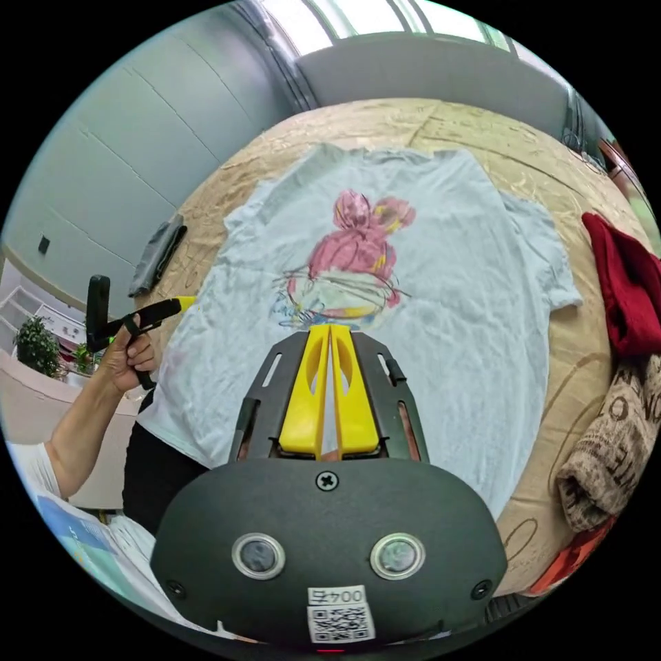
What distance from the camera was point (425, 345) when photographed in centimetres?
20.3

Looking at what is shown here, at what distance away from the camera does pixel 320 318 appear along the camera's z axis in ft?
0.83

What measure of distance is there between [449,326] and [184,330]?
0.45 metres

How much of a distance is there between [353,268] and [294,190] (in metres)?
0.30

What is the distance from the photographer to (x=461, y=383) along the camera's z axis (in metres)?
0.18

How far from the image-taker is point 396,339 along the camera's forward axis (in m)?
0.21

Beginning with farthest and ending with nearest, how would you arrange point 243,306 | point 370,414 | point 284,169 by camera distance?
point 284,169 > point 243,306 > point 370,414

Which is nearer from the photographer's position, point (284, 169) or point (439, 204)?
point (439, 204)

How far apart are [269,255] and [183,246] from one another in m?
0.46

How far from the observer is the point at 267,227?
1.164 feet

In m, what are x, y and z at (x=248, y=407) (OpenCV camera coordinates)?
(-0.033, 0.029, 0.070)

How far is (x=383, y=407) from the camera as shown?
2.79 inches

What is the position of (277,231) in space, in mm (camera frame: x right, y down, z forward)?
(-108, -203, 339)

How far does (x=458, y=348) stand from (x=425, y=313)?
5.6 centimetres

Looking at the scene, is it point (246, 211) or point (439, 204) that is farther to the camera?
point (246, 211)

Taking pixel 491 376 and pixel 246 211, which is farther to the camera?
pixel 246 211

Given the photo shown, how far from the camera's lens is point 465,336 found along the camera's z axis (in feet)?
0.63

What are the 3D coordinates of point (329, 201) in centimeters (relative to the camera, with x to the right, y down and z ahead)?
(-0.5, -25.9, 32.3)

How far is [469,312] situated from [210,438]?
1.310 ft

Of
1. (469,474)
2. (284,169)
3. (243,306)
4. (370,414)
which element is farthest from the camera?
(284,169)

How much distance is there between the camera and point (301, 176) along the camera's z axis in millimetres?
390

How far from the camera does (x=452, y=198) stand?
9.62 inches

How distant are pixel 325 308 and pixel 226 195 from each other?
0.65 metres
